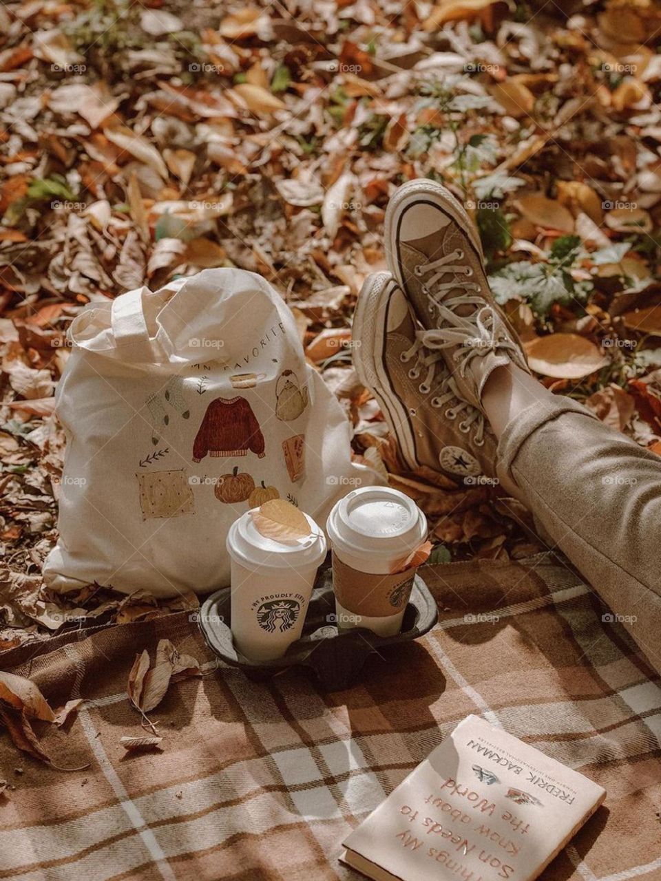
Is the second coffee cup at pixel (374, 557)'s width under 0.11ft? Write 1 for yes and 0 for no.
0

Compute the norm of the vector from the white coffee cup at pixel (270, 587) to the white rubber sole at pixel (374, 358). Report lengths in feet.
1.3

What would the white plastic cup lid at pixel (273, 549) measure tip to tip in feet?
0.3

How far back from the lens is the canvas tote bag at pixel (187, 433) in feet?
4.2

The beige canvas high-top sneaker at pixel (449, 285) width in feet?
0.3

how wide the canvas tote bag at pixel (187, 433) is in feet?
1.1

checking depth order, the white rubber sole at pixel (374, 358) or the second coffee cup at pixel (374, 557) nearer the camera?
second coffee cup

